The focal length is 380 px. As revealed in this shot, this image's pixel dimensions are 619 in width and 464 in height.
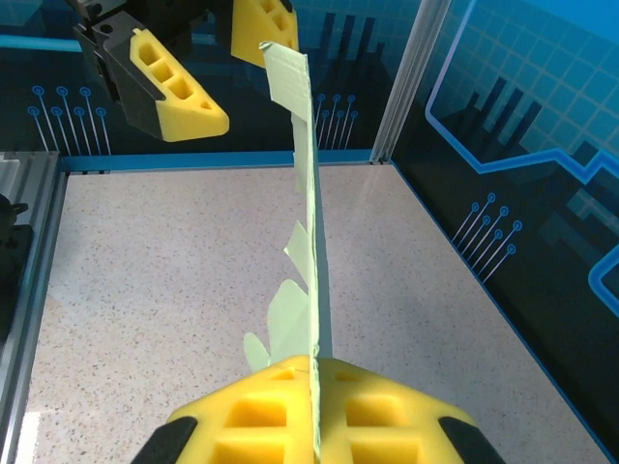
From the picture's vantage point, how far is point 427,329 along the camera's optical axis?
607 mm

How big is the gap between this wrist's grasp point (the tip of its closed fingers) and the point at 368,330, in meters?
0.512

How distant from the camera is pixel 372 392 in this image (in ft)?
0.236

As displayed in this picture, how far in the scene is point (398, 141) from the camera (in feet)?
3.098

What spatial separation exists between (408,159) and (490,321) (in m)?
0.433

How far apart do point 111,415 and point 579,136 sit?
71.5cm

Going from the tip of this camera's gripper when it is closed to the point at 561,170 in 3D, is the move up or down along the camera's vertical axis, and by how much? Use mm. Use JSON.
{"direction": "up", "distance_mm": 133}

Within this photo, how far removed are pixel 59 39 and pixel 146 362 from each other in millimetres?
541

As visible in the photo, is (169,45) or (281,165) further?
(281,165)

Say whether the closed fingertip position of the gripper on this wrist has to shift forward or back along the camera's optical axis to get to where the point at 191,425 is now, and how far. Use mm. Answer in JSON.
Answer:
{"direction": "back", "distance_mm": 31}

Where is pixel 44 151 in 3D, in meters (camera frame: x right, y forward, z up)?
(-0.524, 0.736, 0.166)

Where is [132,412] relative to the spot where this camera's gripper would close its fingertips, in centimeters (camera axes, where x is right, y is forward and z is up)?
(-21.1, 35.0, -17.4)

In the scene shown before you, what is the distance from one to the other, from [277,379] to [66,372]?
1.638 ft

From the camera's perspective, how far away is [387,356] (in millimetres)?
559

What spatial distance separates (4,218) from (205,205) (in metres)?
0.312

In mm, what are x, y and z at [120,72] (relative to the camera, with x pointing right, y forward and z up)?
(-99, 196, 85)

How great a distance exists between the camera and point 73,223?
62.4 centimetres

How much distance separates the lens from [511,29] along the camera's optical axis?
2.042ft

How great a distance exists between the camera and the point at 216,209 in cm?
71.3

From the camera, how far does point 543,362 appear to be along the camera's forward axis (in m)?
0.613

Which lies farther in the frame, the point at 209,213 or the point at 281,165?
the point at 281,165

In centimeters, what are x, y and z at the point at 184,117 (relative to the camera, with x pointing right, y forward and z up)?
(-6.8, 20.4, 6.4)

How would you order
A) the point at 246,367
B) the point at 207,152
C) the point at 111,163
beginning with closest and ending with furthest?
the point at 246,367 < the point at 111,163 < the point at 207,152

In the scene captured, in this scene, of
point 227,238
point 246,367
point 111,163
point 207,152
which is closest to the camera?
point 246,367

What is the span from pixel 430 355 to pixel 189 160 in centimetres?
61.4

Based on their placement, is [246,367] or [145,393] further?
[246,367]

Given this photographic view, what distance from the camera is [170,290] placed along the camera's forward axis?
570 millimetres
